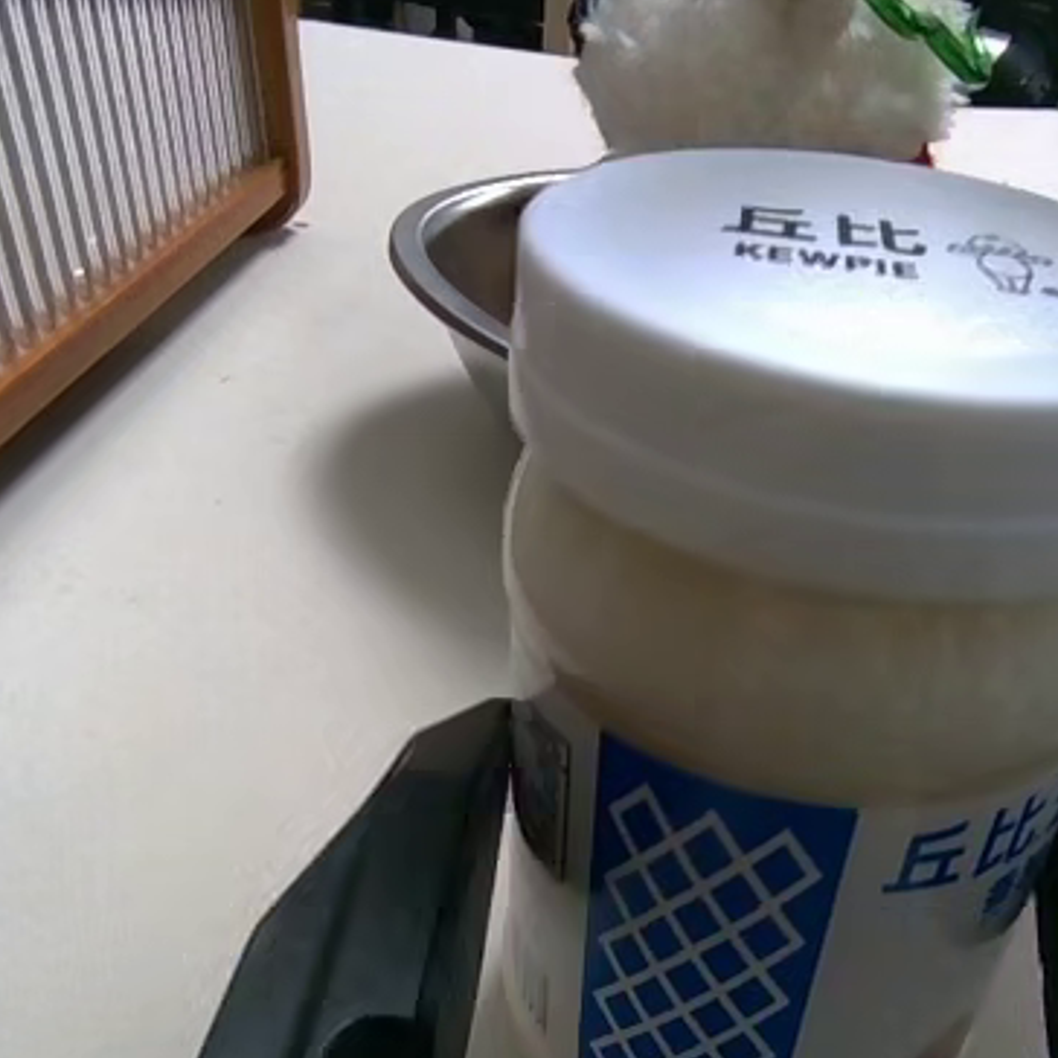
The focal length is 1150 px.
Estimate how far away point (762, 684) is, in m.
0.08
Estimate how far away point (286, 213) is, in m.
0.36
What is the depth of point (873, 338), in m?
0.07
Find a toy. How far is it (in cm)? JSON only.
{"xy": [757, 47], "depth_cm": 20.5}
